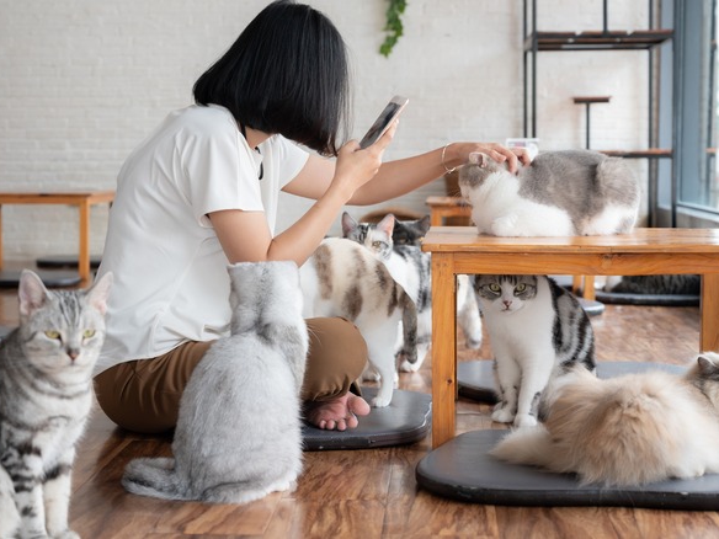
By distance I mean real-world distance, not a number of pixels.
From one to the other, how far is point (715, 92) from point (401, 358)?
11.1ft

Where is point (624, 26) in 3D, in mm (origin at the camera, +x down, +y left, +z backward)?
(-1739, -1897, -7226)

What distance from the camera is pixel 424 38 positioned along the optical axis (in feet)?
24.3

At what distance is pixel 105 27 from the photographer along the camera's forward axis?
24.6ft

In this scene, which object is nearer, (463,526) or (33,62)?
(463,526)

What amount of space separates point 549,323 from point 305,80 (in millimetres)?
924

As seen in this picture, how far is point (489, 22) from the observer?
736 cm

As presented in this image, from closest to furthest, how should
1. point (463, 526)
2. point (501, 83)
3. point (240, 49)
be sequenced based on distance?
1. point (463, 526)
2. point (240, 49)
3. point (501, 83)

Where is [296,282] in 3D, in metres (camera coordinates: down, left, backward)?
(0.03, 0.14, -2.20)

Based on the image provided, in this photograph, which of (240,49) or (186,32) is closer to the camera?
(240,49)

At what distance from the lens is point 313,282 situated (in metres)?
2.96

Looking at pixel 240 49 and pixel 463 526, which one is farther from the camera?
pixel 240 49

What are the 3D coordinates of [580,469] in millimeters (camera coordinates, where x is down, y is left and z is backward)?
(412, -455, -2080)

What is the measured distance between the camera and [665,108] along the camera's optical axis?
283 inches

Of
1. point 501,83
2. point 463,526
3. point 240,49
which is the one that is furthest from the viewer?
point 501,83

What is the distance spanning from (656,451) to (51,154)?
21.4 ft

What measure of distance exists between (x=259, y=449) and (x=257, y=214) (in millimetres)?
522

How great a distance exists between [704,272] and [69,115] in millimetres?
6172

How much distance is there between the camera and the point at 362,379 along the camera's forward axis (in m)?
3.41

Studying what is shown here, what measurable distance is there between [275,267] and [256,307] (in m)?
0.09

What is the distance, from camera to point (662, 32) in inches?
249

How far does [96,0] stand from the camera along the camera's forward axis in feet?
24.6

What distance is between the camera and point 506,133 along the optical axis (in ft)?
24.4
